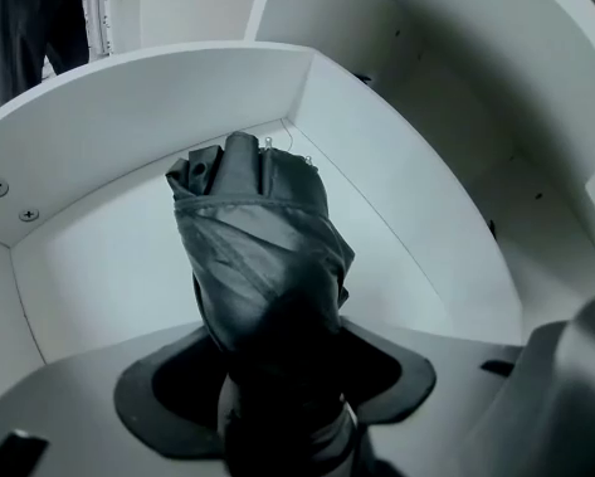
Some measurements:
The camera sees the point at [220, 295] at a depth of 7.8 cm.
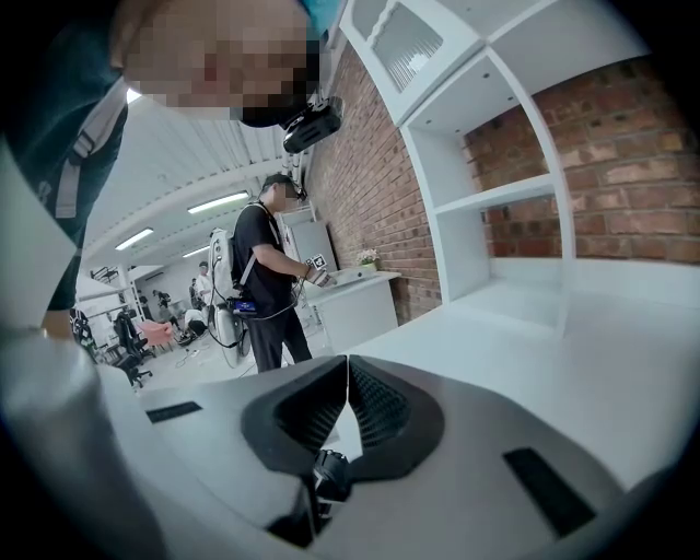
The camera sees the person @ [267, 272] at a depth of 73.6 cm.
